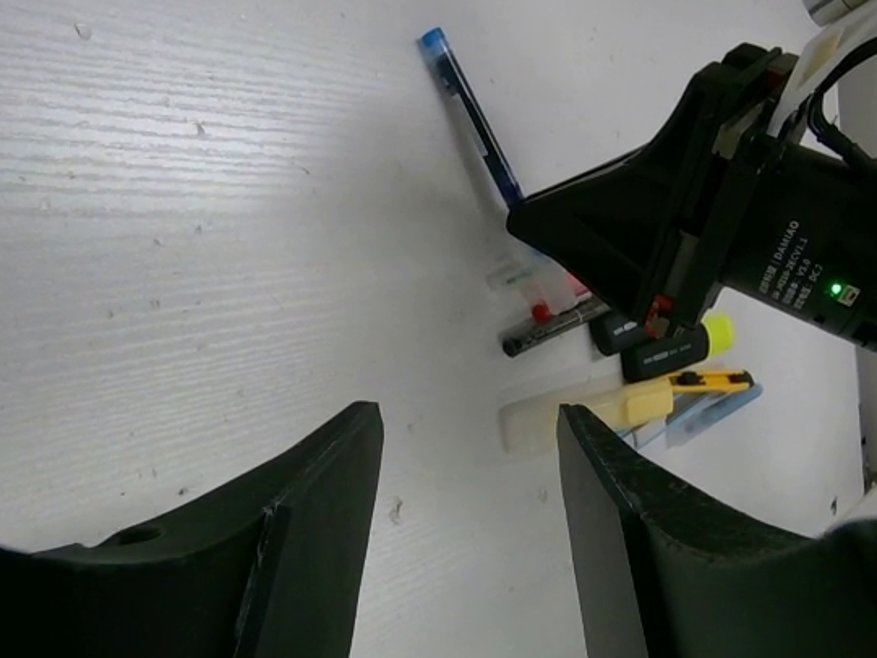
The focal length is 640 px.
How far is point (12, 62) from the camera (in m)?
0.180
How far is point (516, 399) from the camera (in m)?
0.316
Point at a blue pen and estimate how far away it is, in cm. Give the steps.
Location: (435, 46)
Endpoints: (428, 33), (513, 204)
Apparent span = sqrt((513 - 428)^2 + (204 - 33)^2) = 191 px
Real span: about 8.4 cm
Depth = focal length * real span / apparent span = 640 * 8.4 / 191 = 28.1 cm
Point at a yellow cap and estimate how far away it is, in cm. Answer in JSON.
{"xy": [720, 329], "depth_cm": 42.4}
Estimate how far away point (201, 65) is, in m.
0.216
